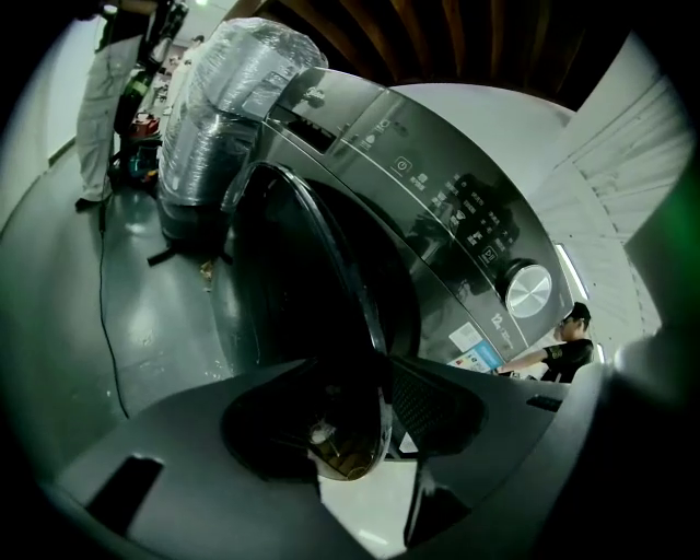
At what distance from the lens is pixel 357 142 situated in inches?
6.46

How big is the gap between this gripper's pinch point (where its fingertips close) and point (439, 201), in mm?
163

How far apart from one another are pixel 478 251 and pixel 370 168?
0.150m

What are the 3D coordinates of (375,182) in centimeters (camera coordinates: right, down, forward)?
(2.8, -11.1, 17.1)

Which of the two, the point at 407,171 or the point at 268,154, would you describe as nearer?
the point at 407,171

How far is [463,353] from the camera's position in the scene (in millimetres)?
188

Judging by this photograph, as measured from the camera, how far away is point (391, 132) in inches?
5.74

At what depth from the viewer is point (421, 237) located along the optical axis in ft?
0.558

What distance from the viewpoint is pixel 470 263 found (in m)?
0.156

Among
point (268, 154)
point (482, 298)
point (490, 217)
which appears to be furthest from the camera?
point (268, 154)

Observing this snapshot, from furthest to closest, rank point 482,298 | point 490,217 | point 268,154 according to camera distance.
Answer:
1. point 268,154
2. point 482,298
3. point 490,217

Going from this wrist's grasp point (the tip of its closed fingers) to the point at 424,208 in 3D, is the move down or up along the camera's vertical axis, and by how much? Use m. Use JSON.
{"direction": "up", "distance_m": 0.129}

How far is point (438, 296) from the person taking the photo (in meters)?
0.181

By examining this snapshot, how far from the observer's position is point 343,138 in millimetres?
168

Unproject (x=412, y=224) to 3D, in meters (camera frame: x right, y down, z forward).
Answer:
(0.068, -0.060, 0.169)

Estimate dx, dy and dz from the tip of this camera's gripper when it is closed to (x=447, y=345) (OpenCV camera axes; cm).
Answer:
(12.1, 3.4, 8.2)

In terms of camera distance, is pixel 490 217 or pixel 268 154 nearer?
pixel 490 217

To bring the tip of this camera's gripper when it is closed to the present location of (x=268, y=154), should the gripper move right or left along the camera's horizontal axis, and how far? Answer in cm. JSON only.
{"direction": "left", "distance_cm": 14.8}

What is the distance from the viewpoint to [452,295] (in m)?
0.174

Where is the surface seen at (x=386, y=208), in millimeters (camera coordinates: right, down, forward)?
(40, -80, 175)

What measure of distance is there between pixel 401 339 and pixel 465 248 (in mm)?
143

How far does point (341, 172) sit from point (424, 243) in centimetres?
13.2

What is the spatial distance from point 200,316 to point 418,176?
2.680 ft

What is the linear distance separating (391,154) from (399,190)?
0.043 meters

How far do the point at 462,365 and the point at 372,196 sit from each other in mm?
258

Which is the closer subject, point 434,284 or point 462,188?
point 462,188

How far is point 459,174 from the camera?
134 mm
